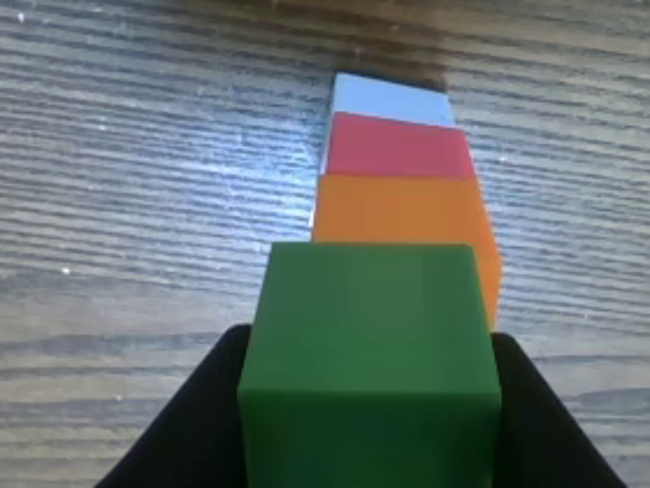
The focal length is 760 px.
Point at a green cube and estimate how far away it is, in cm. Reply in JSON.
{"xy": [367, 377], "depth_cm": 7.6}
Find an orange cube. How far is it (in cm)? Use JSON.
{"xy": [428, 212], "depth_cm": 11.7}
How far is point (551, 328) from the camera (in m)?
0.198
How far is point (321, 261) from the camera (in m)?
0.091
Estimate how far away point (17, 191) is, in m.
0.184
